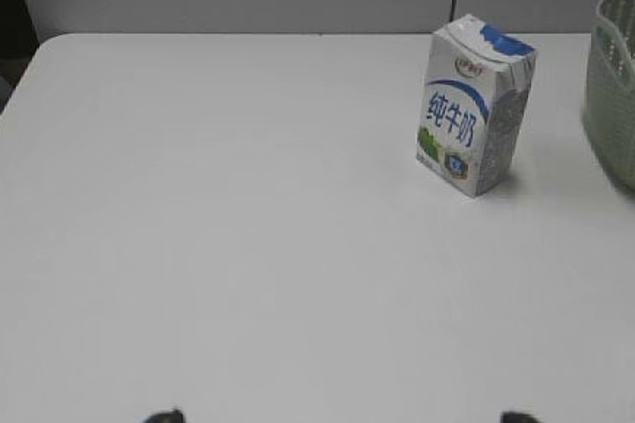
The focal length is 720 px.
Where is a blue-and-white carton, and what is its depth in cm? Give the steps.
Position in the image: (479, 70)
Endpoints: (455, 185), (489, 25)
Apparent size = sqrt((489 - 455)^2 + (185 - 25)^2) = 164 px
True size ≈ 11.1 cm
Distance from the camera = focal length * true size / apparent size = 720 * 11.1 / 164 = 48.7 cm
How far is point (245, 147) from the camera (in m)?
0.566
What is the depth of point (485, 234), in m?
0.496
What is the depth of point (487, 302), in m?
0.455
